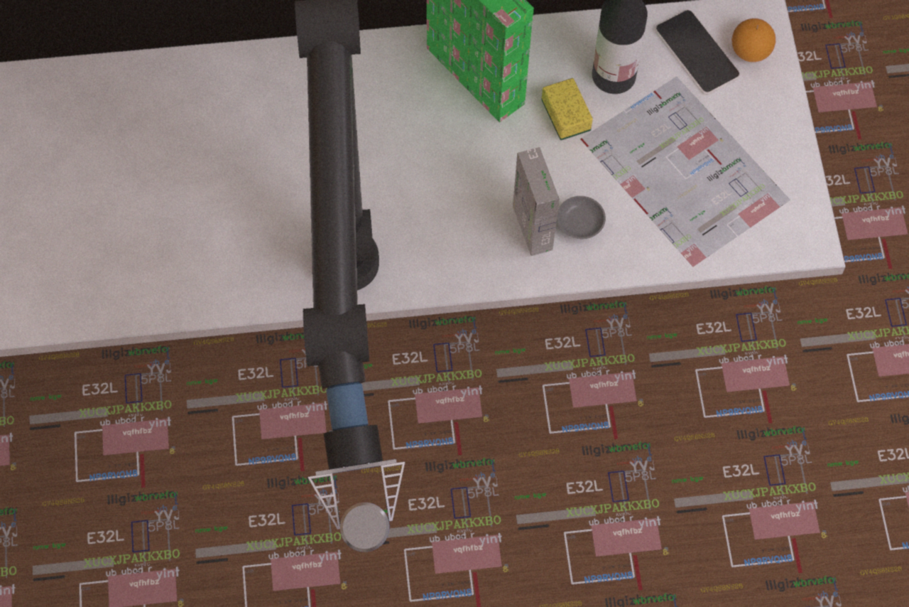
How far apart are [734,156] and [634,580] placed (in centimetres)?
83.6

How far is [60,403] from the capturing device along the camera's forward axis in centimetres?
365.3

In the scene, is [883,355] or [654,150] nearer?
[654,150]

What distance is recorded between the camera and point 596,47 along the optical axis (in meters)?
3.162

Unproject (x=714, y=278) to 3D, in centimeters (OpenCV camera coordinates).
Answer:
(42.0, -4.1, 308.9)

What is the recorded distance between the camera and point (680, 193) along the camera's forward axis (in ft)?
10.351

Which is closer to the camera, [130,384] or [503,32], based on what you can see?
[503,32]

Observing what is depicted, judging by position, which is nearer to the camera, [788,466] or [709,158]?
[709,158]

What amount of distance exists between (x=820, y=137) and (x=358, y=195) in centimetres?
136.7

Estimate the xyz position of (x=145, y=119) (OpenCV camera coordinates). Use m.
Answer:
(-0.518, -0.309, 3.203)

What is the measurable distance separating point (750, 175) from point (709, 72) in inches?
8.11

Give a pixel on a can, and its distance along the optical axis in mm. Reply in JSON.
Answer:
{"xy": [364, 527], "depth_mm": 2558}

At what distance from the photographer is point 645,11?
307.2 centimetres

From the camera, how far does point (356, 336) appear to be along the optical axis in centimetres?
261.0

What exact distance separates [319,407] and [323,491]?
0.170 meters

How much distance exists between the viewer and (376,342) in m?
3.717

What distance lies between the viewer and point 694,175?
3170mm

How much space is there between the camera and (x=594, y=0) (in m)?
3.711

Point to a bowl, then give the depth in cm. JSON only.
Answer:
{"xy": [581, 217], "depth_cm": 312.9}
